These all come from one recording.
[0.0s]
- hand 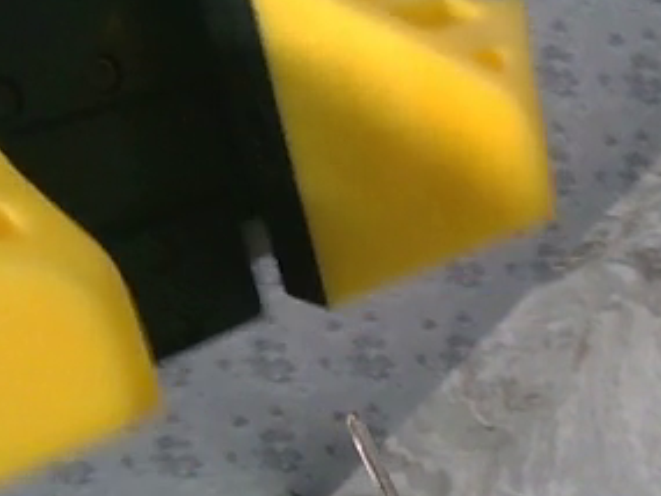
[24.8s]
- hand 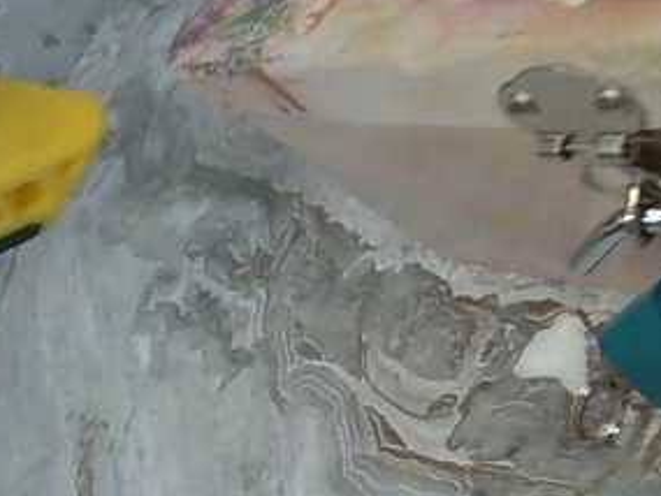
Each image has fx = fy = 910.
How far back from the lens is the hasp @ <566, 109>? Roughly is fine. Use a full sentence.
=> The camera sees the hasp @ <566, 109> at a depth of 5 inches.
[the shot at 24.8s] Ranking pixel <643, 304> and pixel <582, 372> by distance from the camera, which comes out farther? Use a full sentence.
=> Between pixel <643, 304> and pixel <582, 372>, the more distant from the lens is pixel <582, 372>.
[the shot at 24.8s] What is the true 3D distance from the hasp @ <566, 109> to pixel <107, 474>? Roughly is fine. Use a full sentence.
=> A straight line from the hasp @ <566, 109> to pixel <107, 474> would be 10 inches long.
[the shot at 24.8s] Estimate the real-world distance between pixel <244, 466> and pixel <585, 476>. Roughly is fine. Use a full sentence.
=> Pixel <244, 466> and pixel <585, 476> sit about 5 inches from each other.
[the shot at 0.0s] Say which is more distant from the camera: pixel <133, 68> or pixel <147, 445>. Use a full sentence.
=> Of the two, pixel <133, 68> and pixel <147, 445>, the farther is pixel <147, 445>.
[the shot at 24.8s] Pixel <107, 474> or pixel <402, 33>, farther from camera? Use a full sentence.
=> Depth comparison of pixel <107, 474> and pixel <402, 33>: the farther is pixel <107, 474>.
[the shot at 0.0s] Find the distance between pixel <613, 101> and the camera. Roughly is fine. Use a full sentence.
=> The camera sees pixel <613, 101> at a depth of 31 inches.
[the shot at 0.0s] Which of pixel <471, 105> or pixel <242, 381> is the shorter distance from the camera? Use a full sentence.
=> Measured from the camera, the closer of pixel <471, 105> and pixel <242, 381> is pixel <471, 105>.
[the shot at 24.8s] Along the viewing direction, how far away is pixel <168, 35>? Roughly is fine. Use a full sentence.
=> The distance from the camera to pixel <168, 35> is 21 inches.
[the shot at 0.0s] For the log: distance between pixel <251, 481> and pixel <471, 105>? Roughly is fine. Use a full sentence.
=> Pixel <251, 481> and pixel <471, 105> sit about 29 inches from each other.
